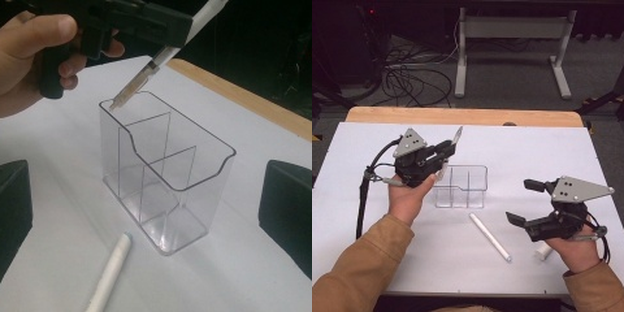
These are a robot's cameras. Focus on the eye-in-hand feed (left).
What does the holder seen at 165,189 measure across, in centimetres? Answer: Just about 13.0 centimetres.
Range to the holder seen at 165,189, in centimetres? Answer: Estimated at 21.7 centimetres.
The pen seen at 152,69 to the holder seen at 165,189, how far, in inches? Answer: Somewhere around 4.1 inches.
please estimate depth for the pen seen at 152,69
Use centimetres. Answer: Somewhere near 24.6 centimetres.
